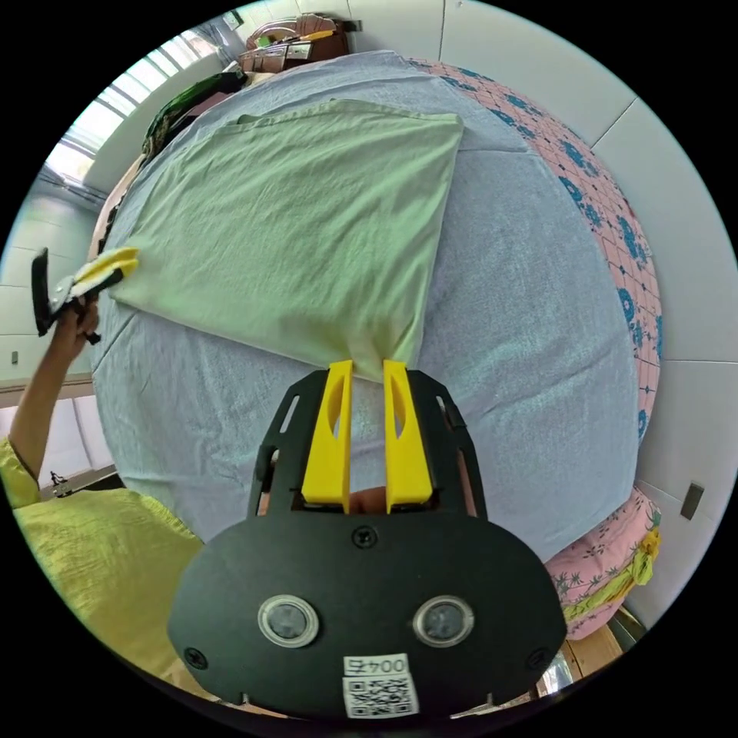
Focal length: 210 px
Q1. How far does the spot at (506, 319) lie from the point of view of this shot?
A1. 17.0 centimetres

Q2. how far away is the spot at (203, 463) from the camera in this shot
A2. 20.9 centimetres

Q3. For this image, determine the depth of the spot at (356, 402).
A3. 18.6 centimetres

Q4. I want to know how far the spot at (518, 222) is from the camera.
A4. 16.0 centimetres

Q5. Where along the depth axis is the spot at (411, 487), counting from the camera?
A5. 6.1 centimetres

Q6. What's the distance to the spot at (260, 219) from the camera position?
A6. 17.4 centimetres

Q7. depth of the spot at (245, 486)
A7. 20.4 centimetres

